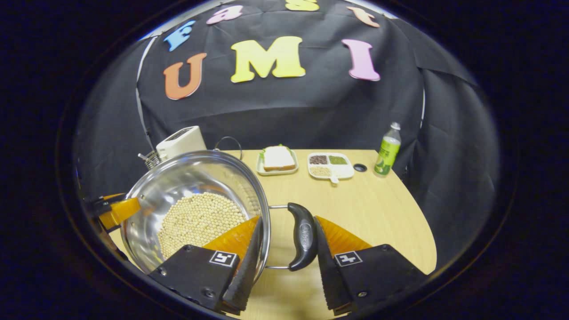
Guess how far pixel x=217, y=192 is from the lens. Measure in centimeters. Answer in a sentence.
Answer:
The camera sees pixel x=217, y=192 at a depth of 23.8 centimeters.
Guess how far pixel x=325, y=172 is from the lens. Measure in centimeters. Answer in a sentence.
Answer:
The camera sees pixel x=325, y=172 at a depth of 47.1 centimeters.
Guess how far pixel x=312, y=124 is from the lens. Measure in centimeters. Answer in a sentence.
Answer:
The camera sees pixel x=312, y=124 at a depth of 69.2 centimeters.
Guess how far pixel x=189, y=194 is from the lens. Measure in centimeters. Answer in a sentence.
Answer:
The camera sees pixel x=189, y=194 at a depth of 23.6 centimeters.
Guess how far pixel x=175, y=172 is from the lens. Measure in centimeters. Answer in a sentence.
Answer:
The camera sees pixel x=175, y=172 at a depth of 22.3 centimeters.
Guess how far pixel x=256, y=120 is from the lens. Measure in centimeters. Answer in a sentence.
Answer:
The camera sees pixel x=256, y=120 at a depth of 68.6 centimeters.
